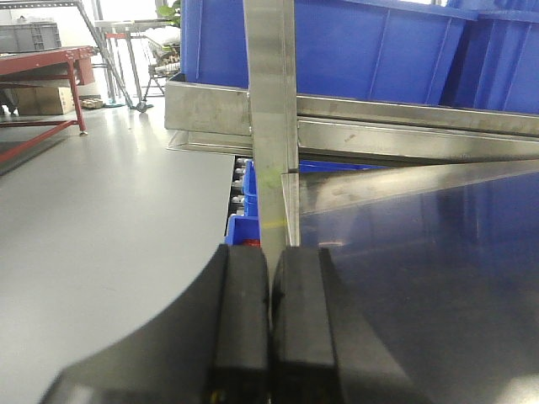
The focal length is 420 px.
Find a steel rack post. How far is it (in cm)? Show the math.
Position in the image: (269, 126)
Edge pixels: (252, 141), (296, 138)
Size in pixels = √((296 - 252)² + (141 - 138)²) = 44 px
True size ≈ 6.1 cm
Depth = focal length × true size / size in pixels = 420 × 6.1 / 44 = 58.2 cm
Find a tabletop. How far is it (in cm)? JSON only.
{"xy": [438, 279], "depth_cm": 33.7}
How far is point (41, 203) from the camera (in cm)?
243.8
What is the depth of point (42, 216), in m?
2.281
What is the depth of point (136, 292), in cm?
165.1
